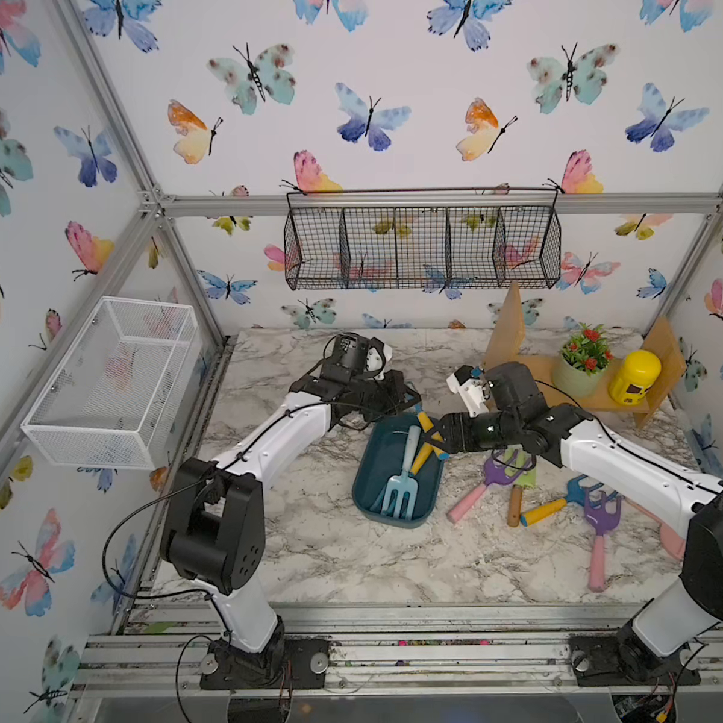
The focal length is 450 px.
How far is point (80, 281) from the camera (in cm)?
78.1
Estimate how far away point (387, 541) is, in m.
0.889
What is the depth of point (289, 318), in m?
1.233
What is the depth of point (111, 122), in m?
0.812
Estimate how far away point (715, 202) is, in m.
0.951
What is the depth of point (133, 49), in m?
0.760
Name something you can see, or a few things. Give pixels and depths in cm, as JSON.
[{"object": "yellow canister", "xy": [639, 370], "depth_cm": 92.1}, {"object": "potted red flower plant", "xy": [588, 340], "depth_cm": 90.1}]
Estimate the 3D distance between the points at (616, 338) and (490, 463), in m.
0.547
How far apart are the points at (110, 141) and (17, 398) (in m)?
0.516
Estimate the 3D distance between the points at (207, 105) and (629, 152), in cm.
80.9
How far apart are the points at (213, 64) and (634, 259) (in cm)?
95.1
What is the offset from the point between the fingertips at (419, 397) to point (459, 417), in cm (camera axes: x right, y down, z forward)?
6.3, 2.6, -14.3
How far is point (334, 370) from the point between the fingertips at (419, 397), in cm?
21.9
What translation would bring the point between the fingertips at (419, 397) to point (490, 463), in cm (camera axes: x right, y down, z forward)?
15.5, 14.4, 10.3
